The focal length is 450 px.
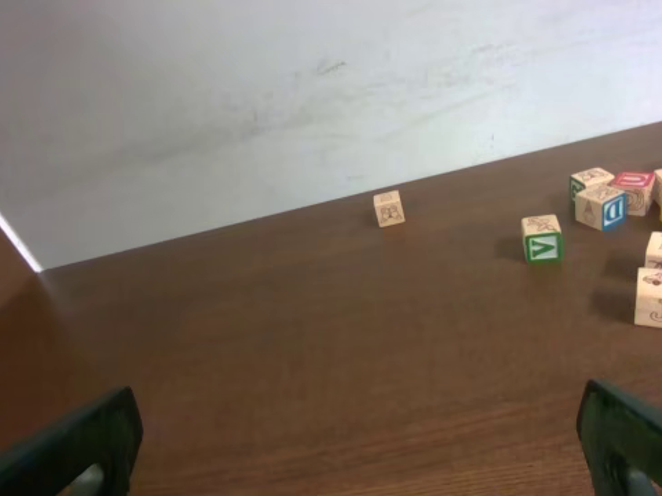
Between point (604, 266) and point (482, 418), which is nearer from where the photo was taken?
point (482, 418)

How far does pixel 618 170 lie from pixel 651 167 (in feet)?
0.106

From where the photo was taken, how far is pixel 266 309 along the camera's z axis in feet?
1.471

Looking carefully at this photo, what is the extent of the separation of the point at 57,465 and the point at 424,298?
1.119 feet

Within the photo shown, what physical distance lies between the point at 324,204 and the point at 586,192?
0.337 metres

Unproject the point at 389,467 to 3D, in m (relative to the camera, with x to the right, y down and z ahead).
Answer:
(0.035, 0.131, 0.264)

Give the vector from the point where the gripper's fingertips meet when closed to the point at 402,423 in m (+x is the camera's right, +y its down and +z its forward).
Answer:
(0.040, 0.080, 0.192)

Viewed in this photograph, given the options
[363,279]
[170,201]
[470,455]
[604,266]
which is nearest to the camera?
[470,455]

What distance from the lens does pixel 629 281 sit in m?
0.331

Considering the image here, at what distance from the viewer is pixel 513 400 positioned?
27.5cm

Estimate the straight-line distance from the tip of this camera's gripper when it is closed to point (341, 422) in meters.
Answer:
0.225

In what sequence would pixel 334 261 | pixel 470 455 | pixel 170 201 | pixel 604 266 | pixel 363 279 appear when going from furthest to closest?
pixel 170 201, pixel 334 261, pixel 363 279, pixel 604 266, pixel 470 455

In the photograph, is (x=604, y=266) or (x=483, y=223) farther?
(x=483, y=223)

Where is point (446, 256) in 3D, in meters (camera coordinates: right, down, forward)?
(0.113, 0.009, 0.432)

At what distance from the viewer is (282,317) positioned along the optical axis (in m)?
0.427

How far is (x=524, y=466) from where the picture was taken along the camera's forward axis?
0.239 m

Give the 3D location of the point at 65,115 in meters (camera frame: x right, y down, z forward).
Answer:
(-0.347, -0.175, 0.609)

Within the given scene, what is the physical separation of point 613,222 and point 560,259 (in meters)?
0.070

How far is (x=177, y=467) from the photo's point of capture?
0.312 m

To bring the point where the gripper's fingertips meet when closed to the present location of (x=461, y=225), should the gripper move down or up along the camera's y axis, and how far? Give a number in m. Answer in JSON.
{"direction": "up", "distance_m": 0.058}

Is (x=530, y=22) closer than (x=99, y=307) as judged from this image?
Yes

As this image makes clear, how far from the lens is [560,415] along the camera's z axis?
257 mm

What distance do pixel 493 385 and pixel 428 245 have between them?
0.193 metres

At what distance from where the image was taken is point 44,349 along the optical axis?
50.9cm

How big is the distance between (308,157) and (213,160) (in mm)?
130

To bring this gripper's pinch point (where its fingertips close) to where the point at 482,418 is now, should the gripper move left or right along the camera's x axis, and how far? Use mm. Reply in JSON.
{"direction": "right", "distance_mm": 88}

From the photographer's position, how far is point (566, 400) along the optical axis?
26.4 centimetres
